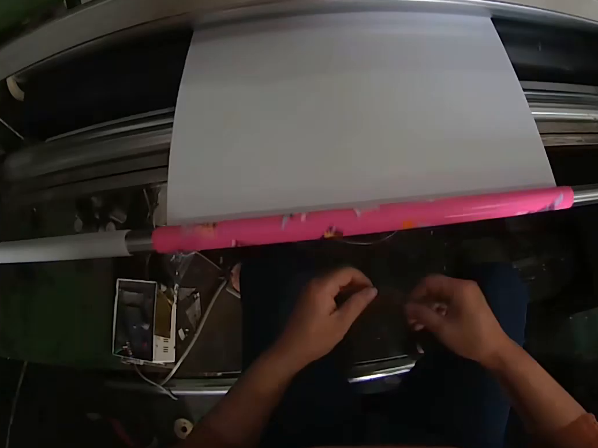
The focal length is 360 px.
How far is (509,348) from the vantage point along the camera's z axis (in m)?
0.29

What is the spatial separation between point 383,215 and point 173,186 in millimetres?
238

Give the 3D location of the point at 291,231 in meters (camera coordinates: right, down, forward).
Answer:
(-0.008, 0.007, 0.344)

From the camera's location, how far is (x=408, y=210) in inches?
13.22

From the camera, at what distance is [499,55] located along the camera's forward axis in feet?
1.35

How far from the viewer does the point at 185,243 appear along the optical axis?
35.0cm

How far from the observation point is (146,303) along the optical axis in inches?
34.08

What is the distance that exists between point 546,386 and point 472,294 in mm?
132

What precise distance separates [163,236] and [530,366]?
0.40 m

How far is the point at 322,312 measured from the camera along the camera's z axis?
13.98 inches

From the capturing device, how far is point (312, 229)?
341mm

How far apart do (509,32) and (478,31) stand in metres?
0.07

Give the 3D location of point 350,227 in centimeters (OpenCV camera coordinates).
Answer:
(4.9, 0.3, 33.8)

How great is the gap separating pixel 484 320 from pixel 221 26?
0.53 meters

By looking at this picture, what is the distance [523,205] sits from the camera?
0.33 meters

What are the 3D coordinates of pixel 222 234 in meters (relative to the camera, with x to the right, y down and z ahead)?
(-0.077, 0.011, 0.348)

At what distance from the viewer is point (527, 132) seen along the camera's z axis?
0.37 m
